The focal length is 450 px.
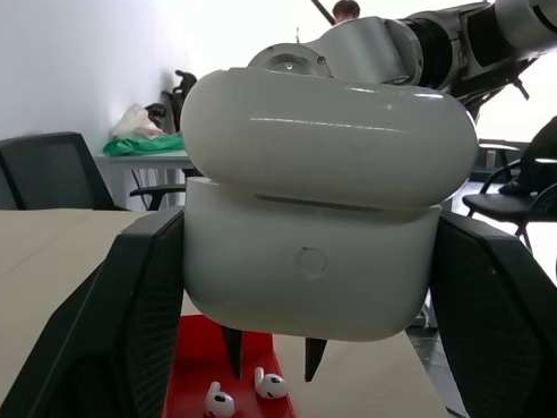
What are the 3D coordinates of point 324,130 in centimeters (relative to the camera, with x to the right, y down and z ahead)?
(0.8, -1.3, 7.5)

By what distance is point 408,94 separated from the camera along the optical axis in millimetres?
79

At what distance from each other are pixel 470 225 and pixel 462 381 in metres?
0.028

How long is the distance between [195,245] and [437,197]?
4.7 cm

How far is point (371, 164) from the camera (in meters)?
0.076

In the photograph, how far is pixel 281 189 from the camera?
0.080 metres

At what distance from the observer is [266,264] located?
8.3cm

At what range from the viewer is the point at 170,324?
8.2 centimetres

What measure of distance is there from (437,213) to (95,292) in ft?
0.212

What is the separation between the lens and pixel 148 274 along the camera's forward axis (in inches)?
2.79

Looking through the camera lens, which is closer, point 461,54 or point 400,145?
point 400,145

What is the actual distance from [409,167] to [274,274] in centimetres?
3.1

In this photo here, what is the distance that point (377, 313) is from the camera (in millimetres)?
84

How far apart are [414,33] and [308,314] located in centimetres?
26.0

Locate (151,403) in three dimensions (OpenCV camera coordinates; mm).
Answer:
(-20, 31, 71)

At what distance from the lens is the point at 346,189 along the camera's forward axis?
0.256ft

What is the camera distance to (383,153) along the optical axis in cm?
7.5

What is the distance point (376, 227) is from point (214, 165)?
1.24 inches

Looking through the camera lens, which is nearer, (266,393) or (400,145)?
(400,145)

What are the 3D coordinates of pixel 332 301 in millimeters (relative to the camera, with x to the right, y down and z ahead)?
(10, 17, 84)

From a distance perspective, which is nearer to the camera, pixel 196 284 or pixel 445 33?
pixel 196 284
